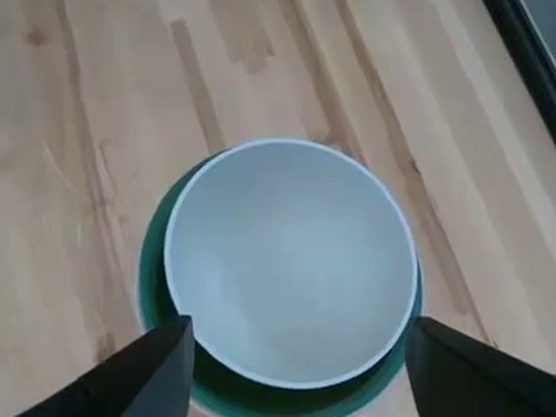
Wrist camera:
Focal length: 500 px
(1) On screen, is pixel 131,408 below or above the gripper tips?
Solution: Below.
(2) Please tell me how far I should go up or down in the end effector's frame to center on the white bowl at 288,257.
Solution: Down: 2.2 in.
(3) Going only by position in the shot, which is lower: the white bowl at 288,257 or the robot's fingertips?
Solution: The robot's fingertips.
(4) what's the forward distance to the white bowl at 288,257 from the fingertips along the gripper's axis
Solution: Roughly 7.9 in.
